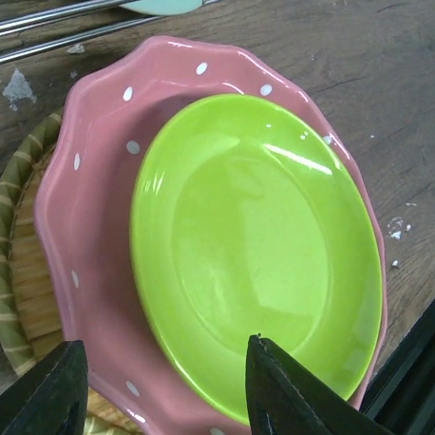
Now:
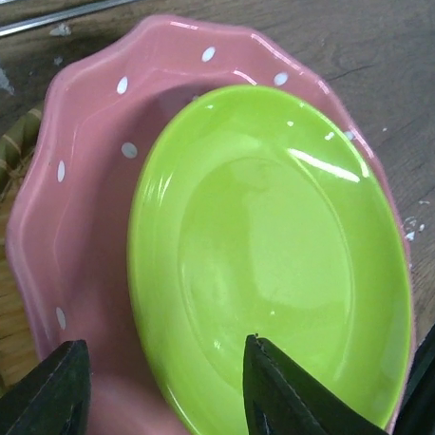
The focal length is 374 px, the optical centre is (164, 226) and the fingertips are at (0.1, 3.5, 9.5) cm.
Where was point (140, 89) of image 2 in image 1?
[142, 97]
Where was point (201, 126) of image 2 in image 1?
[192, 128]
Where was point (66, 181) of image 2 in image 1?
[80, 170]
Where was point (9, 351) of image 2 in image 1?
[32, 311]
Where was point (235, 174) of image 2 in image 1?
[221, 170]
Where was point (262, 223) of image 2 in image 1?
[247, 212]
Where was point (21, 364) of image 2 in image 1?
[40, 322]
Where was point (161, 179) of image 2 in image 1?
[159, 170]
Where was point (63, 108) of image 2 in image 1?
[79, 111]
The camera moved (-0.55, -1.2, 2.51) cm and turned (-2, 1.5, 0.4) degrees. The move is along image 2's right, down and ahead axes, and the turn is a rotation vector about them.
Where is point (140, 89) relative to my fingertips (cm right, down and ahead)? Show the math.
In image 1: (142, 97)
Lens distortion: small
Without the rotation = (142, 97) rotated by (2, -1.5, -0.4) degrees = (131, 82)
Parallax in x = 131 − 140 = -9 px, too small to triangulate
Depth by eye ≈ 14.3 cm
Right of the camera = (x − centre x) × depth ÷ focal length = (140 − 164) × 14.3 ÷ 374 = -0.9 cm
Down from the camera = (y − centre y) × depth ÷ focal length = (89 − 226) × 14.3 ÷ 374 = -5.2 cm
Offset = (right, down, depth) − fingertips = (-0.9, -5.2, 14.3) − (0.1, 3.5, 9.5) = (-1.0, -8.7, 4.8) cm
Between the fingers? no
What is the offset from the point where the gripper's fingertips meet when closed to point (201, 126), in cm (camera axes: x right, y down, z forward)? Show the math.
In image 1: (192, 128)
Lens distortion: small
Without the rotation = (192, 128) rotated by (2, -1.5, -0.4) degrees = (182, 114)
Parallax in x = 182 − 201 = -19 px
Pixels from centre = 182 − 164 = 18 px
Depth = (focal length × move right − pixels from centre × move ahead) ÷ parallax = (374 × (-0.55) − 18 × 2.51) ÷ (-19) = (-205.7 − 45.18) ÷ (-19) = -250.88 ÷ (-19) = 13.2 cm
Right of the camera = (x − centre x) × depth ÷ focal length = (201 − 164) × 13.2 ÷ 374 = 1.3 cm
Down from the camera = (y − centre y) × depth ÷ focal length = (126 − 226) × 13.2 ÷ 374 = -3.5 cm
Offset = (right, down, depth) − fingertips = (1.3, -3.5, 13.2) − (0.1, 3.5, 9.5) = (1.2, -7.0, 3.7) cm
Between the fingers? no
